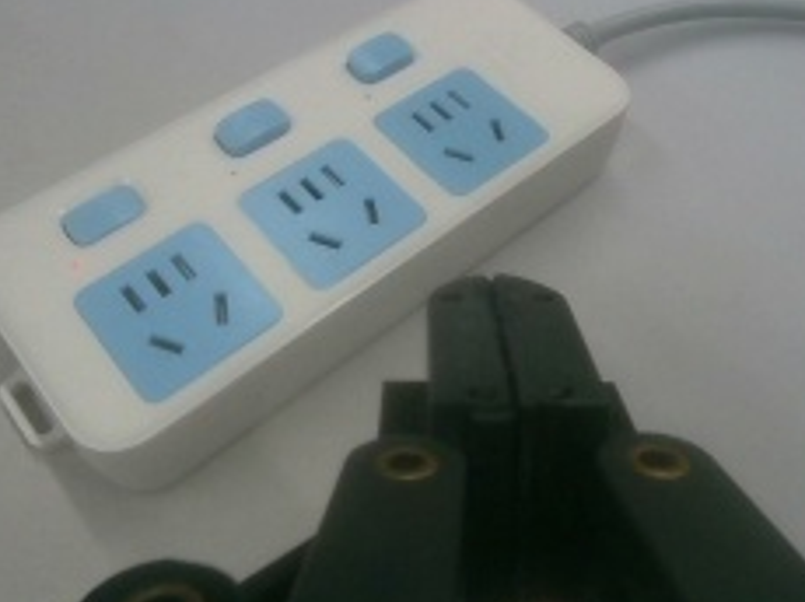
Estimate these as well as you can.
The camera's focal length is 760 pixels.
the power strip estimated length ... 174 millimetres
